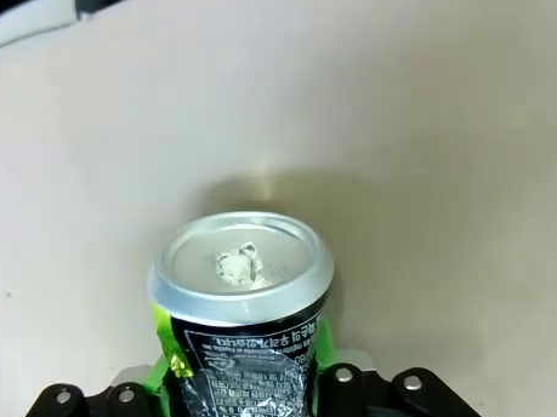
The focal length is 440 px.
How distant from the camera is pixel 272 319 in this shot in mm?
103

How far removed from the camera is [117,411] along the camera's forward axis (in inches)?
3.66

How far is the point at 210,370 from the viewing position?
0.113 meters

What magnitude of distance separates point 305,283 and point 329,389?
0.090 ft

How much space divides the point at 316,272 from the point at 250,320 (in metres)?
0.022

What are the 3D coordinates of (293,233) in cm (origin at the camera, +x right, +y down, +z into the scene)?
(0.4, 0.7, 12.6)

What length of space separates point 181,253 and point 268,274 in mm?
27

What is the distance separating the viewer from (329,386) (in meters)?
0.104

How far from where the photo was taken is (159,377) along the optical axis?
0.114 meters

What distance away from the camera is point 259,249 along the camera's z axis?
4.80 inches

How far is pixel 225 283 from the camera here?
0.361 feet

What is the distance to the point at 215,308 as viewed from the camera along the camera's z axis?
104 millimetres

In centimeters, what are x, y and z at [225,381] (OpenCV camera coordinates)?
(-1.4, 4.7, 11.3)

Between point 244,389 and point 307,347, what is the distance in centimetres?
2.1

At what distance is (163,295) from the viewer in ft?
0.361

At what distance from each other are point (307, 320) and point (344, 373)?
17mm

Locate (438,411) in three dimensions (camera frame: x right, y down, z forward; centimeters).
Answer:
(3.8, 4.6, 9.1)

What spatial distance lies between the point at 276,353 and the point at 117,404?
0.042 metres
